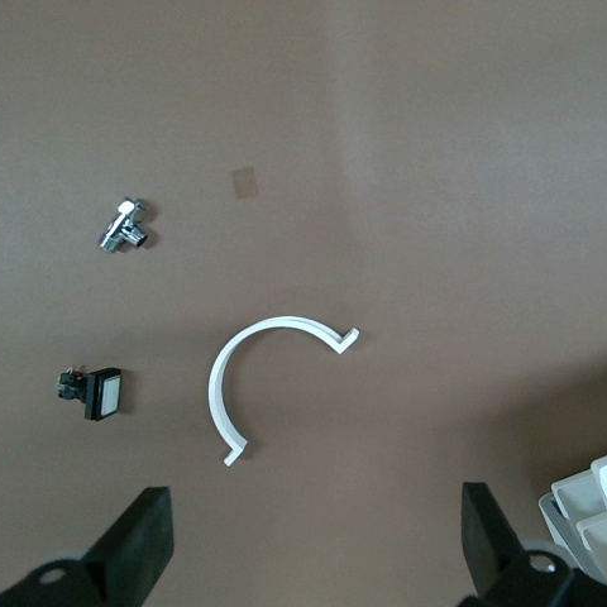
<question>Is the white curved strip at (316,329) to your left, gripper-wise? Format: JSON</question>
<answer>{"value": true}</answer>
<question>Is moving up or moving down in the wrist cam view what aims the gripper at the white curved strip at (316,329)? Format: JSON</question>
<answer>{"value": "up"}</answer>
<question>Estimate how much forward motion is left before the fingertips draw even with the white curved strip at (316,329). [cm] Format: JSON</question>
<answer>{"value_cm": 33.6}</answer>
